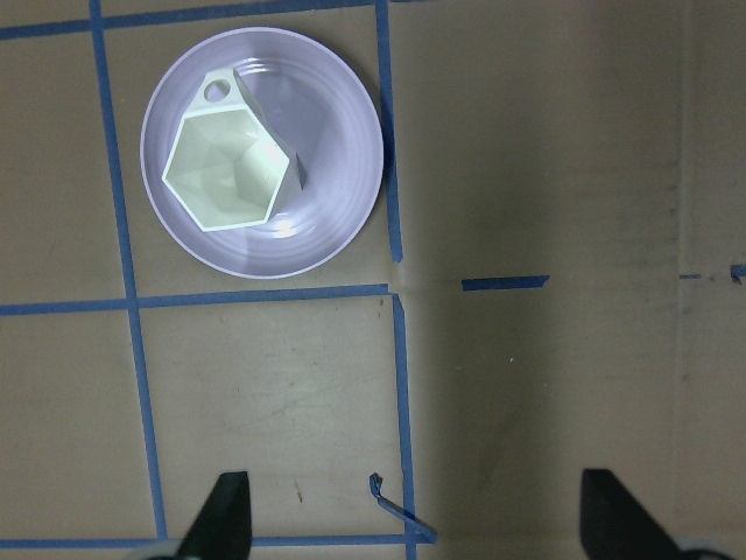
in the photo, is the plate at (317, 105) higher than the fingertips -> yes
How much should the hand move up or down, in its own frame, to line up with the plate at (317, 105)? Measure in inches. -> up: 6.6 in
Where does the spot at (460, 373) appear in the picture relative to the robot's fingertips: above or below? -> above
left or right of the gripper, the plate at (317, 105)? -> left
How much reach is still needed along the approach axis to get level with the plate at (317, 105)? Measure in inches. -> 11.8 in
